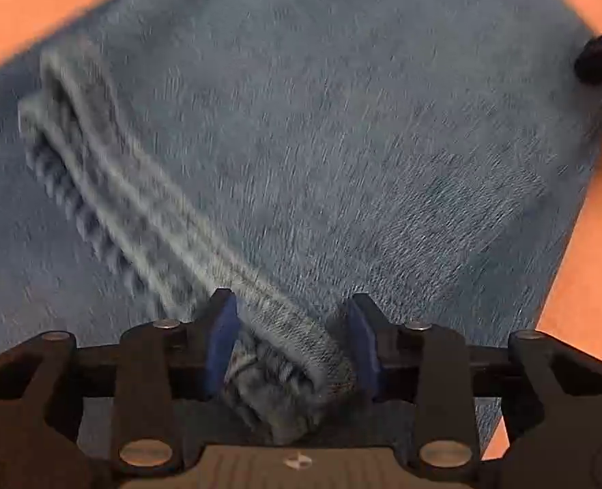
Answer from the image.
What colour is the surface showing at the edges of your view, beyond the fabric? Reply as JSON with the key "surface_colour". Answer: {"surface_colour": "orange"}
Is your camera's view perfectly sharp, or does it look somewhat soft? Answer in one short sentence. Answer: The view looks somewhat soft rather than perfectly sharp.
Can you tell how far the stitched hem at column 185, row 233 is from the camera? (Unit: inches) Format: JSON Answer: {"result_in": 6.7}
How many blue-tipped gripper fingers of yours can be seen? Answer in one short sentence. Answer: Two of my blue-tipped gripper fingers can be seen.
